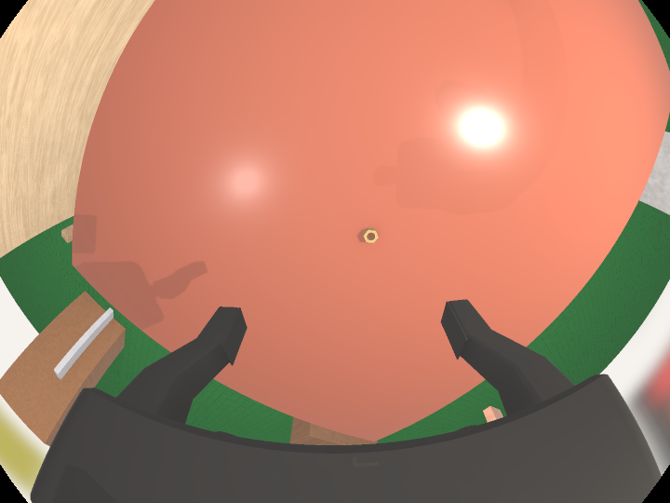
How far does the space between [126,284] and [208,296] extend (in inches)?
6.35

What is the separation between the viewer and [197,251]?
256 millimetres

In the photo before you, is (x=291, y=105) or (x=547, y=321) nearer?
(x=291, y=105)

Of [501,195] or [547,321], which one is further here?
[547,321]

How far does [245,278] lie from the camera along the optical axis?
26.9cm

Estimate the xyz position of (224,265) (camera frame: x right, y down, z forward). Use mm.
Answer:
(-126, 15, 262)

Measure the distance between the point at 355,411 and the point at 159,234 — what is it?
0.428 meters

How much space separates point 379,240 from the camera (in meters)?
0.247

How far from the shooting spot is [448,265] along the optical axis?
258 millimetres

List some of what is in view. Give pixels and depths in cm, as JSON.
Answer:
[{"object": "nut", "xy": [373, 237], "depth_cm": 24.2}]

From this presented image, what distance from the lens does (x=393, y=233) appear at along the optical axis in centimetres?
24.4

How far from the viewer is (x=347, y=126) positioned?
0.659ft

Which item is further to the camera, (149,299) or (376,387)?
(376,387)

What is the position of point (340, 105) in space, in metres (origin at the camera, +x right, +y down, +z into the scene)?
(0.005, -0.129, 0.193)

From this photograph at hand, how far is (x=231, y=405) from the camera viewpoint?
5.188ft

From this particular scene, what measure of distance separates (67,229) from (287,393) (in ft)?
4.734

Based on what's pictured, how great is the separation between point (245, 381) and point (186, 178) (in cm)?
32.6

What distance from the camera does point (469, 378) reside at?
13.97 inches
